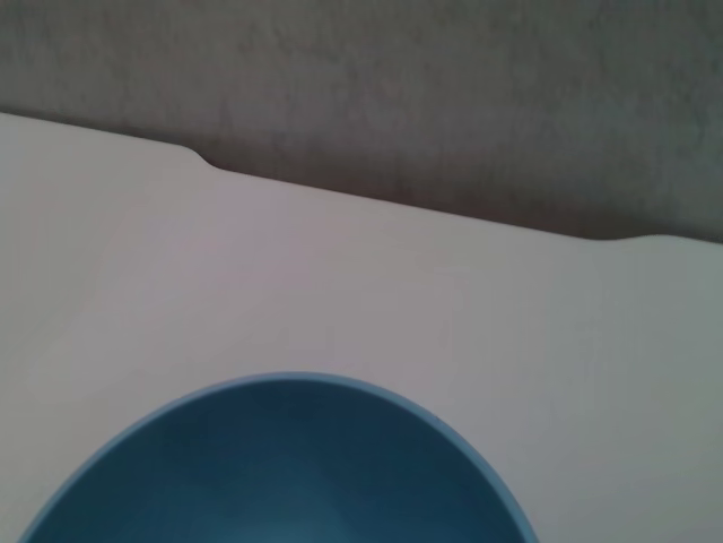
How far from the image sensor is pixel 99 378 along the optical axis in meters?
0.400

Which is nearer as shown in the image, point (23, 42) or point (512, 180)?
point (512, 180)

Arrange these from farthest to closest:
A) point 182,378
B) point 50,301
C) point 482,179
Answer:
1. point 482,179
2. point 50,301
3. point 182,378

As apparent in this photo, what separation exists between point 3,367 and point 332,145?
0.290 metres

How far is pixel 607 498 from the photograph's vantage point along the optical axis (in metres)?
0.328

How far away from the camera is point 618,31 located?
0.427 meters

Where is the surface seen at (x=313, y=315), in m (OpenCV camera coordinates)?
(-0.036, 0.027, 0.440)

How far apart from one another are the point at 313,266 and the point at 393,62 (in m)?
0.159

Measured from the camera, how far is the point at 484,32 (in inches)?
18.05

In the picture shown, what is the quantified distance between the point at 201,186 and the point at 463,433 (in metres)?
0.325

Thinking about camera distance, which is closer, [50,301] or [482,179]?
[50,301]

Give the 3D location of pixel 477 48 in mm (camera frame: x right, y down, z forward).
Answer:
(73, -153, 467)

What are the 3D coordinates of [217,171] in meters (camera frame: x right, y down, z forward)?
(-0.131, -0.088, 0.592)

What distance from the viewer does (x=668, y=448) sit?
35.1cm

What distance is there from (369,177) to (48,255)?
0.252m

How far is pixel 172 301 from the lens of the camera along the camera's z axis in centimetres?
45.5

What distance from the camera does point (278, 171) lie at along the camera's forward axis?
0.605 m

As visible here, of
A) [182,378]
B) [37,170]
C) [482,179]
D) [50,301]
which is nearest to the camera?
[182,378]

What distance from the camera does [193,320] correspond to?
0.439 m

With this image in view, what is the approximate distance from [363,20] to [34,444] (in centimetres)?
34.2

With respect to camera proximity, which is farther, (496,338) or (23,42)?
(23,42)

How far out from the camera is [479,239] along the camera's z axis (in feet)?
1.651

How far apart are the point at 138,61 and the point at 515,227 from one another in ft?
1.167
